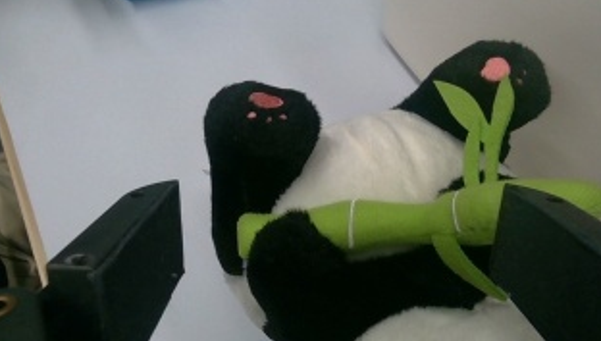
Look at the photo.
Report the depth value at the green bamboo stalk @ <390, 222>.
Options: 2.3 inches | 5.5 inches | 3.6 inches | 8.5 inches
5.5 inches
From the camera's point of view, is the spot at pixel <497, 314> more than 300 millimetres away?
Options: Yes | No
No
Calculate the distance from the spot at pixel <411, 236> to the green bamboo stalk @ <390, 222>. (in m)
0.008 metres.
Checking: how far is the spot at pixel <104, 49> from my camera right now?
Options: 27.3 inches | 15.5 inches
15.5 inches
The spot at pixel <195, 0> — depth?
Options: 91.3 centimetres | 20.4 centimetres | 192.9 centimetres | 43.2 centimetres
43.2 centimetres
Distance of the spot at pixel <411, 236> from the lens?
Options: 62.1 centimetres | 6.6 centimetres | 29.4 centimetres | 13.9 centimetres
13.9 centimetres
